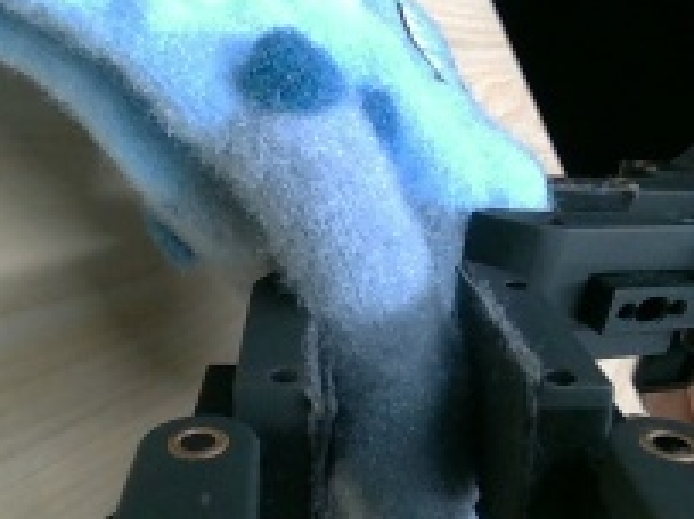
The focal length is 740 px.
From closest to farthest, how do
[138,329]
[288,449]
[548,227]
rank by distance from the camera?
1. [288,449]
2. [548,227]
3. [138,329]

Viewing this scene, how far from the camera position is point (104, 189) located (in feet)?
0.459

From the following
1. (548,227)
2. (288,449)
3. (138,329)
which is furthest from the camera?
(138,329)

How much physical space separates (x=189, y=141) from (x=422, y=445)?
0.045 meters

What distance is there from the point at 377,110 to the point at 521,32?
417 mm

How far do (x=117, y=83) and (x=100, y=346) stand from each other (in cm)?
5.6

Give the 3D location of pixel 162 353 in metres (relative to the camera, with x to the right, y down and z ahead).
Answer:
(-0.035, 0.018, 0.138)

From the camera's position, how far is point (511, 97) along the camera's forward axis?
39.5cm

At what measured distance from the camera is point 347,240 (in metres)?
0.087

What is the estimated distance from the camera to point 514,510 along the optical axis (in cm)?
7.5

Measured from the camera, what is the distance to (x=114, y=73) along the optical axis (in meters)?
0.087

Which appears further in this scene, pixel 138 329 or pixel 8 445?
pixel 138 329

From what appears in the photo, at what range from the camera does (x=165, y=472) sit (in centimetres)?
6.1

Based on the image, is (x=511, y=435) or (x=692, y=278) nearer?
(x=511, y=435)

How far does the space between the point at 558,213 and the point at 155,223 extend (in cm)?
6.4

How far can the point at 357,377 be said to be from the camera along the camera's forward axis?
8.7cm

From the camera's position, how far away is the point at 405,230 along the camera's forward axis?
0.093 m

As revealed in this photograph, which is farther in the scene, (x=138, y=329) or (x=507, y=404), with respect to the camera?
(x=138, y=329)

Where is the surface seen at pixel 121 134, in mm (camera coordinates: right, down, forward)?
(-27, -15, 89)

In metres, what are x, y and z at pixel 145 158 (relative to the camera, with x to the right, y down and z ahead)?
(-0.024, -0.012, 0.090)

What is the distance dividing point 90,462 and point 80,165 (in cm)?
5.5

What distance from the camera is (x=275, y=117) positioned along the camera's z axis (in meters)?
0.086
